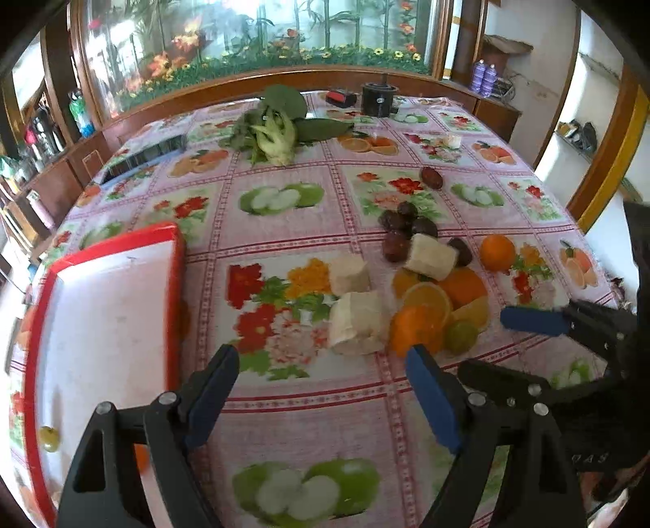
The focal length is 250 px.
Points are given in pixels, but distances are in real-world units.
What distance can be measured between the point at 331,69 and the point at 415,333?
1210 millimetres

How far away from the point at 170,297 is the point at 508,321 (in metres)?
0.242

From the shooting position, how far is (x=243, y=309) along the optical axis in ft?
0.561

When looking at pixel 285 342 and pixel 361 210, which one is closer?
pixel 285 342

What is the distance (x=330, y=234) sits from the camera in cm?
21.0

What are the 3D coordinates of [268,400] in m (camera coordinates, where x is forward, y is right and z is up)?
(0.137, -0.032, -0.074)

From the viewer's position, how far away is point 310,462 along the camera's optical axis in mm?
116

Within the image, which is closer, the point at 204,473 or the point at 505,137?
the point at 204,473

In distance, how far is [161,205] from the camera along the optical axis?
0.790ft

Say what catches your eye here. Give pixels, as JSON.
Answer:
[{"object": "small green fruit", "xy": [49, 438]}]

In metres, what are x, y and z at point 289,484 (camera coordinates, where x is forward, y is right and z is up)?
(0.108, -0.018, -0.119)

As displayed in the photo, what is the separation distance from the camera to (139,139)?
0.373 meters

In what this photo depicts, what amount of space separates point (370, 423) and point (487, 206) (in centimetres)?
27.0

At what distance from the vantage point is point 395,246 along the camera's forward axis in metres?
0.184

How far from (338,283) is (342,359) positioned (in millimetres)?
50

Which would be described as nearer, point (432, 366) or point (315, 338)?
point (432, 366)

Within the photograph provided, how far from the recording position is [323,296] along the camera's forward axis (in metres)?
0.178

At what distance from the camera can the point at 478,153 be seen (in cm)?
32.0
